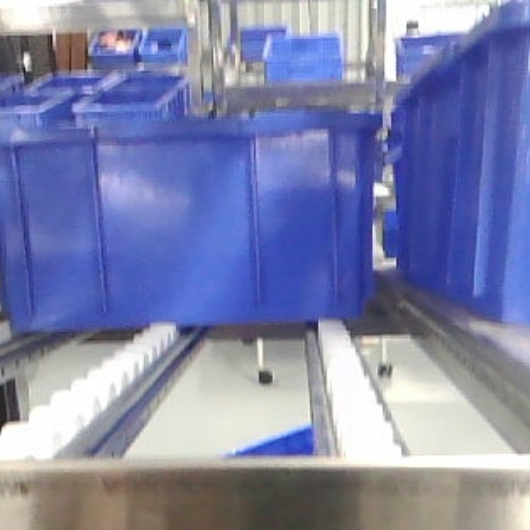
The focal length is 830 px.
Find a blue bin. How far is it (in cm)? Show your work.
Pixel: (195, 220)
Edge pixels: (174, 123), (186, 324)
Apparent span = √((186 − 174)² + (324 − 123)²) = 201 px
Real span ≈ 16.6 cm
Distance = focal length × real span ÷ apparent span = 830 × 16.6 ÷ 201 = 68.5 cm
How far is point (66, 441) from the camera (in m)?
0.380
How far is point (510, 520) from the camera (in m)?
0.223
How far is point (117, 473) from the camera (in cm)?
23.1
